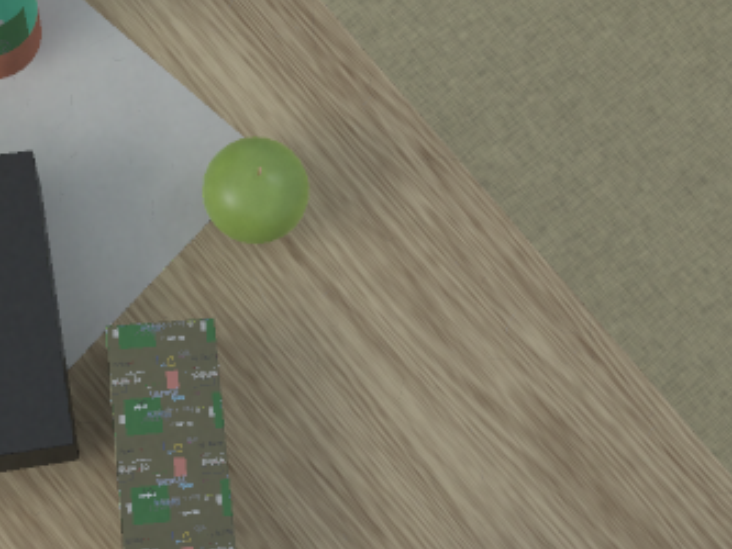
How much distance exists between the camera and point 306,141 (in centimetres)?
106.3

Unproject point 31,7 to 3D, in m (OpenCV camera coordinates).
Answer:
(-0.237, -0.190, 0.988)

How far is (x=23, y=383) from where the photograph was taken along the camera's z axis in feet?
2.977

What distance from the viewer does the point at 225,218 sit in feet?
3.221

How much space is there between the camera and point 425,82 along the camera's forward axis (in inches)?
79.06

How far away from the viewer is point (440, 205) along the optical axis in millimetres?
1065

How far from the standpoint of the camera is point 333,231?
1.047 m

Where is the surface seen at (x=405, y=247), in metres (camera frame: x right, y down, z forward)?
(0.030, -0.020, 1.052)

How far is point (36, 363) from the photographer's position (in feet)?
2.992

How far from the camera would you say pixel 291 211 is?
98.5 centimetres

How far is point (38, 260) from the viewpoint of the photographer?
93.1 cm
